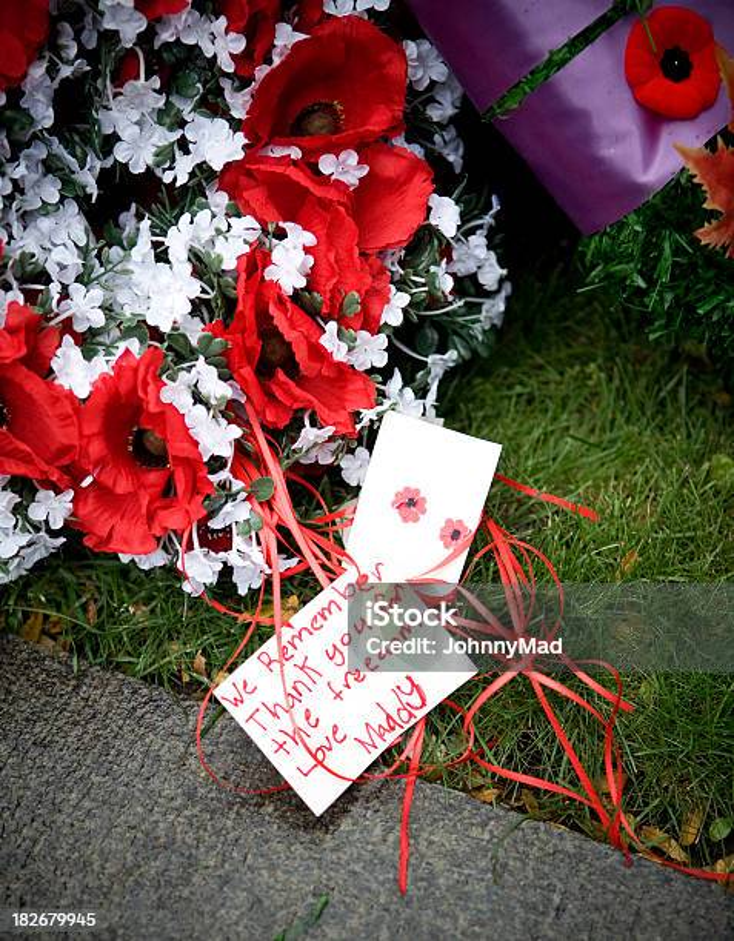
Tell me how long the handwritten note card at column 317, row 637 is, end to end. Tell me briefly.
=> End to end, the handwritten note card at column 317, row 637 spans about 172 mm.
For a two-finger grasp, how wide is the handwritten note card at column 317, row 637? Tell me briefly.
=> Width-wise, the handwritten note card at column 317, row 637 comes in at 78 mm.
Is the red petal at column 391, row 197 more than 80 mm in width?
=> No
